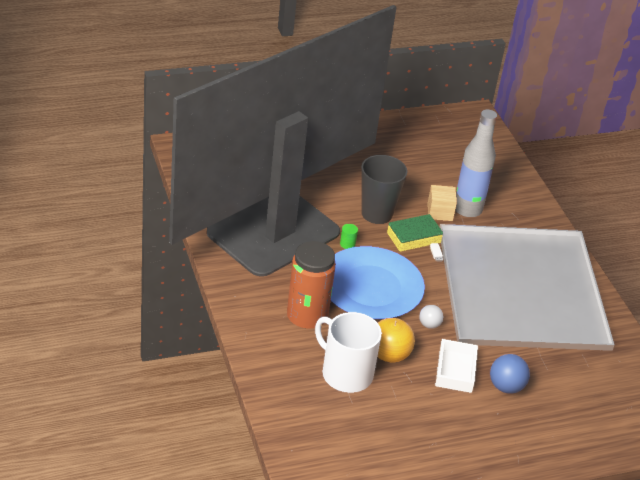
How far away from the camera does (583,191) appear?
151.24 inches

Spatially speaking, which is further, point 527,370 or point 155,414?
point 155,414

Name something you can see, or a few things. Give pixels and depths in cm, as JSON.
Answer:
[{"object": "sponge", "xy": [415, 232], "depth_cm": 253.4}, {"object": "jar", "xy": [311, 283], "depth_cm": 226.9}]

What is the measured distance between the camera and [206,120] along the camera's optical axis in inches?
86.47

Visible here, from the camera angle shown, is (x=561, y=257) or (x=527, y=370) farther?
(x=561, y=257)

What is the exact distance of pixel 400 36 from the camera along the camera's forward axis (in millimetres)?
4374

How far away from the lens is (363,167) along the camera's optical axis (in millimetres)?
2540

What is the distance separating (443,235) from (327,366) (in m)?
0.450

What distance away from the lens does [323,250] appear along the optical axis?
89.83 inches

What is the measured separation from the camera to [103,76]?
403.6 centimetres

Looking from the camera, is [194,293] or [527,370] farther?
[194,293]

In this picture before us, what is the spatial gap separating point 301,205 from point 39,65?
173.9 centimetres

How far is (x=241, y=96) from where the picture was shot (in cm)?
222.6

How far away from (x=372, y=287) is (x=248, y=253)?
0.241 m

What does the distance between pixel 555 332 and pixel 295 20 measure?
223.7 cm

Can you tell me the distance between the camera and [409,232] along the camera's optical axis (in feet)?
8.307

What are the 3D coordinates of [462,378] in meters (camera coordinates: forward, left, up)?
(2.290, -0.247, -0.240)

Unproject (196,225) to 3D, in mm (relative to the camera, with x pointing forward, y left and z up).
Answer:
(2339, 219, 26)
